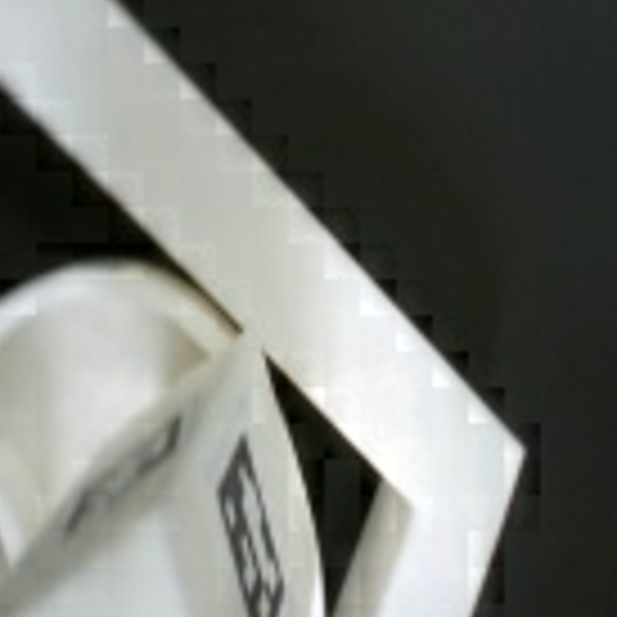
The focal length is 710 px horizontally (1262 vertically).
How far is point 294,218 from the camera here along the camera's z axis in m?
0.16

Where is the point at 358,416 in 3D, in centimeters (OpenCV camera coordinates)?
(1.1, 1.4, 16.3)

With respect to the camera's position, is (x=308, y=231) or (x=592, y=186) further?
(x=592, y=186)

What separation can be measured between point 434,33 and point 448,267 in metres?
0.04

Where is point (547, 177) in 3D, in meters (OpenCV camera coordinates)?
(0.066, -0.020, 0.196)

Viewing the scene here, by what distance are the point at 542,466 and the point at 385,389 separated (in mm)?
64

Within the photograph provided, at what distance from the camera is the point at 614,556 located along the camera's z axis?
0.20 m

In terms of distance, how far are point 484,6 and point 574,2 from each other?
0.084 feet

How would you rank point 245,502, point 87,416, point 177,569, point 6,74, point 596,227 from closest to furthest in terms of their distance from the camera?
point 177,569 < point 245,502 < point 6,74 < point 87,416 < point 596,227

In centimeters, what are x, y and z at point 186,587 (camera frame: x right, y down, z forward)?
(-1.7, 2.2, 10.0)

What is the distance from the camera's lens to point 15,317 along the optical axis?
170 millimetres

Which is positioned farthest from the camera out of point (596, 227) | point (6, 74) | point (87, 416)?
point (596, 227)

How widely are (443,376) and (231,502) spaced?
62mm

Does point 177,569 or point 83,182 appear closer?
point 177,569

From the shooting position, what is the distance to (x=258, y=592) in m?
0.12

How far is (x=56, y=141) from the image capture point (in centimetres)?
18.0

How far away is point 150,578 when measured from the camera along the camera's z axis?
97 mm

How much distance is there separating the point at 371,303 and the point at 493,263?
5.1 centimetres

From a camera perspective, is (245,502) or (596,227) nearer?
(245,502)

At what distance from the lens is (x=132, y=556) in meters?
0.10

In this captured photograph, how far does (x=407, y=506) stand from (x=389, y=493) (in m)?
0.02

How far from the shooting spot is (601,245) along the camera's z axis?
0.20 metres

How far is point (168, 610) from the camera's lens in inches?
3.84
